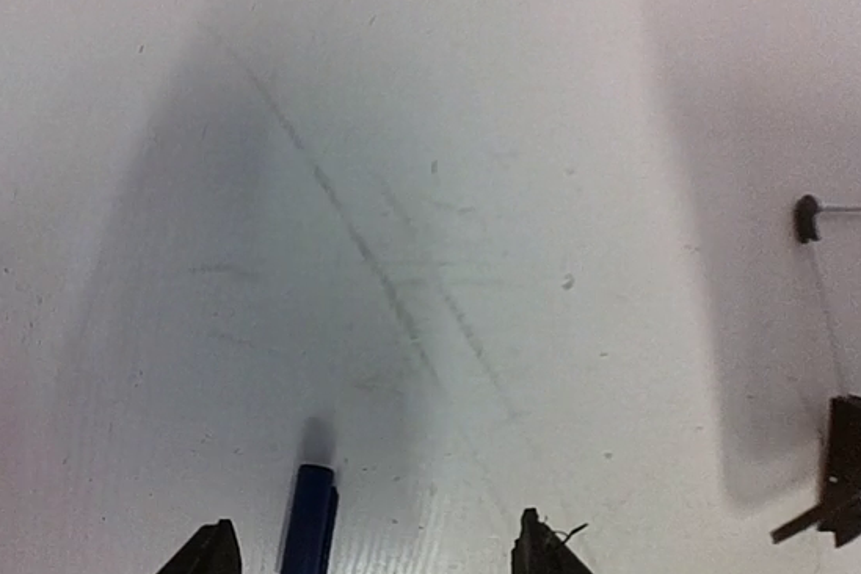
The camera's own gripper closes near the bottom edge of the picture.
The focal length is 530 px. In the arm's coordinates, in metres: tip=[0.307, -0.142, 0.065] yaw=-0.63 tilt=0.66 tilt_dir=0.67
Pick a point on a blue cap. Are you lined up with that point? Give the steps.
Blue cap: pixel (308, 530)
Where the gripper would land if lowered straight down: (339, 481)
Gap right in the picture ~ -0.010 m
Gap up in the picture ~ -0.015 m
Picture right, in the arm's axes = (cos(yaw), sin(yaw)) = (cos(-0.63), sin(-0.63)) = (0.808, -0.589)
Picture up, in the arm's axes = (-sin(yaw), cos(yaw)) = (0.589, 0.808)
Move = gap right * picture right + gap up * picture up = -0.010 * (0.808, -0.589) + (-0.015) * (0.589, 0.808) = (-0.017, -0.006) m
New position = tip + move = (0.307, -0.142) + (-0.017, -0.006) = (0.290, -0.148) m
Length of the move = sqrt((-0.017)**2 + (-0.006)**2) = 0.018 m
Lined up (within 0.02 m)? 0.018 < 0.02, so yes
